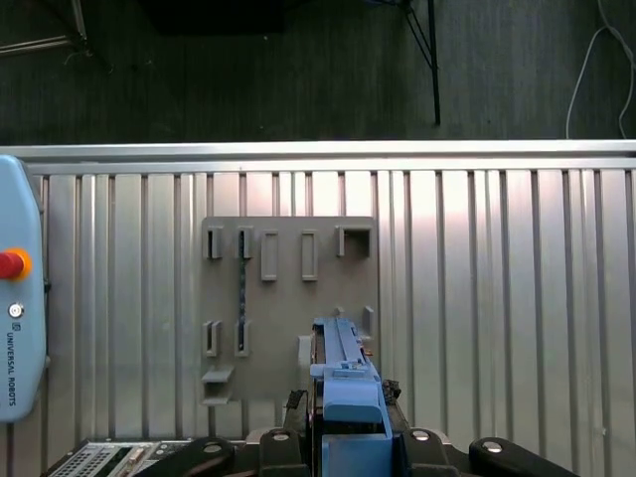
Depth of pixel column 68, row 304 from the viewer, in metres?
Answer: 0.463
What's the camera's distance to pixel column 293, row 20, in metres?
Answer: 1.295
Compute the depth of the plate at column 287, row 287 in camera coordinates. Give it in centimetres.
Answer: 45.9
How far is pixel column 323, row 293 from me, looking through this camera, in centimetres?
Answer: 46.0
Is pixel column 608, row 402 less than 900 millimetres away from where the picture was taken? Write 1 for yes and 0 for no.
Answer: 1
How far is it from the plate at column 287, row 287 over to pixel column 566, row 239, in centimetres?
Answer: 34.7
